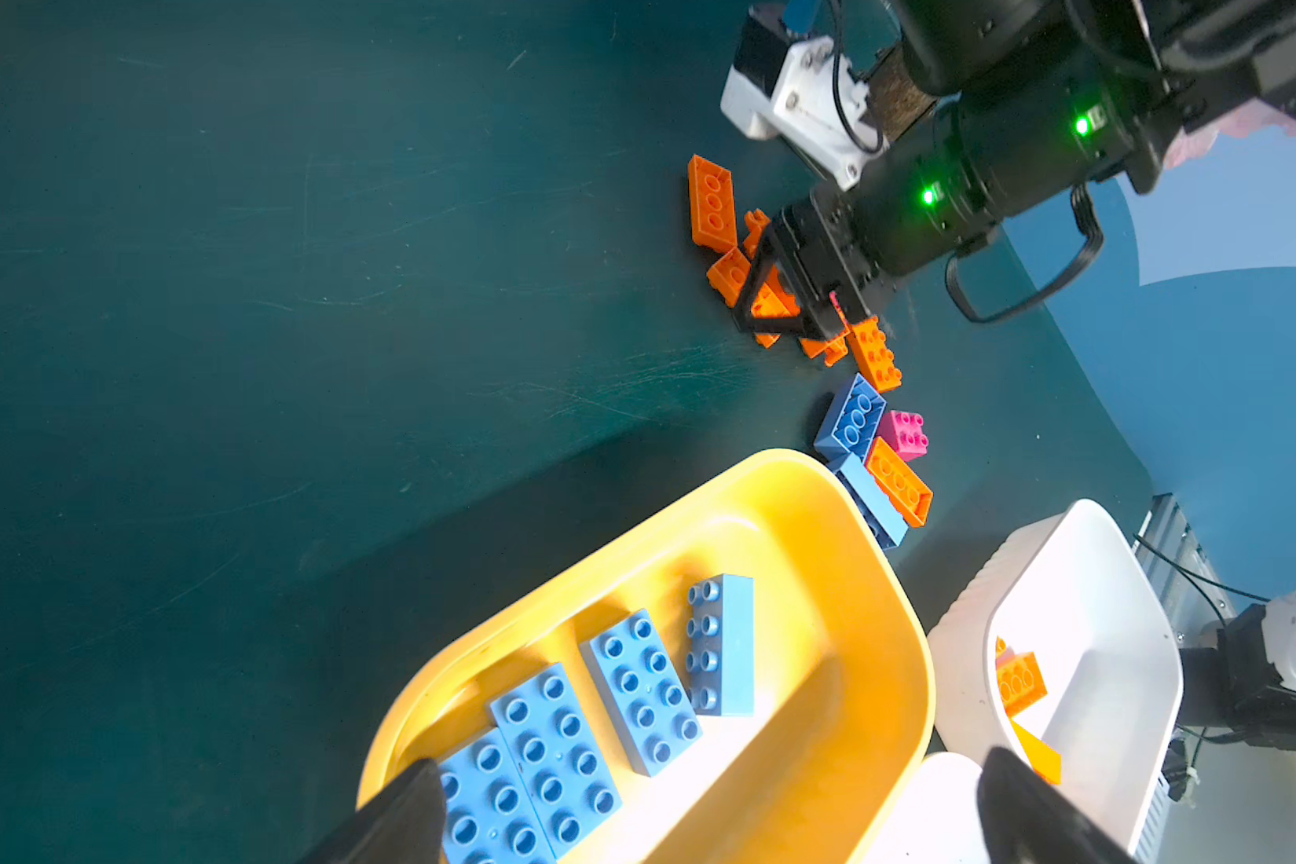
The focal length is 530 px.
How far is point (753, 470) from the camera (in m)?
0.27
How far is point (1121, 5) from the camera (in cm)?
17.3
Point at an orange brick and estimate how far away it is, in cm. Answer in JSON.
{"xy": [880, 458], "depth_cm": 38.8}
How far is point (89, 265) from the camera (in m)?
0.20
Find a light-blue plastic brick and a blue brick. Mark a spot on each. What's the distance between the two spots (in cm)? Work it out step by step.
Light-blue plastic brick: pixel (497, 851), depth: about 19.9 cm
Blue brick: pixel (628, 661), depth: about 25.2 cm
Offset in the image plane: about 6.4 cm
Depth offset = 25.2 - 19.9 = 5.3 cm
Straight-line distance = sqrt(offset in the image plane^2 + depth offset^2) = sqrt(6.4^2 + 5.3^2) = 8.3 cm
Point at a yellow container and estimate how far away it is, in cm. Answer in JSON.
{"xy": [764, 808], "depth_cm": 27.6}
